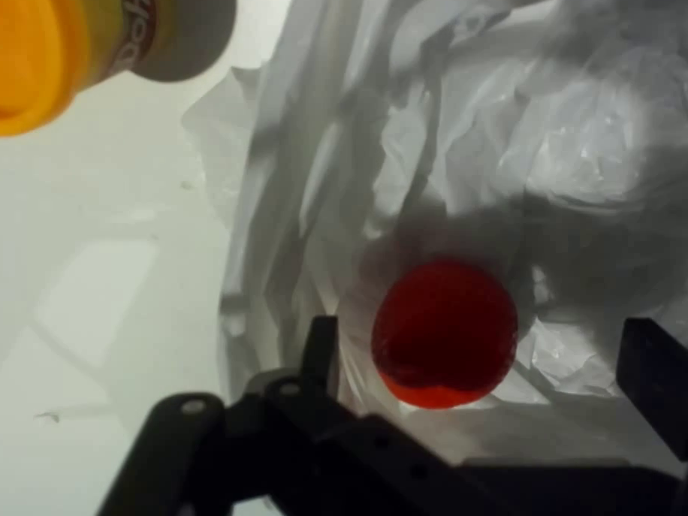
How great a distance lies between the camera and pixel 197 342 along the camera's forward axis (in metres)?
0.231

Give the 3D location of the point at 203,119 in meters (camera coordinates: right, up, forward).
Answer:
(-0.044, 0.044, 0.178)

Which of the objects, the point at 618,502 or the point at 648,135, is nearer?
the point at 618,502

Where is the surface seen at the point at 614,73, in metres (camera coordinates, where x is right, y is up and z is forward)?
(0.067, 0.046, 0.133)

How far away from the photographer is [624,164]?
0.468ft

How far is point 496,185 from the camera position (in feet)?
0.509

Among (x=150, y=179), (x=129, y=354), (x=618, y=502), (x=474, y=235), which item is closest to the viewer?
(x=618, y=502)

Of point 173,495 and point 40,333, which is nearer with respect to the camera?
point 173,495

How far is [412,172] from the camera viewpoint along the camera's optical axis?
15.5 cm

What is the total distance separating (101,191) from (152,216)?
2.1 centimetres

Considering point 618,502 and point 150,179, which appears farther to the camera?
point 150,179

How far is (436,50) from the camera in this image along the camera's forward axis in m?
0.135

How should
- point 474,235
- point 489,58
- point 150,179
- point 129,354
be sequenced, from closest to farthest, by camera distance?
point 489,58 → point 474,235 → point 150,179 → point 129,354

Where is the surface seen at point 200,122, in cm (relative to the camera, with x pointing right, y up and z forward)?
(-4.5, 4.3, 17.9)

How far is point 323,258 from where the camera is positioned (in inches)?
6.82

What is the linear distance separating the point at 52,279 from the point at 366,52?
0.556 feet

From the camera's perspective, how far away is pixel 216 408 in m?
0.109

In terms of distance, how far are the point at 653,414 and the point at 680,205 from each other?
0.184ft

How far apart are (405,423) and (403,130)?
0.099 meters

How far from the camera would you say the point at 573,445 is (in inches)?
6.92

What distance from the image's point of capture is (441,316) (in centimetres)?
14.8

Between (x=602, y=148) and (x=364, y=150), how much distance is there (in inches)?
2.50

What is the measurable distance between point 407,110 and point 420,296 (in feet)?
0.164
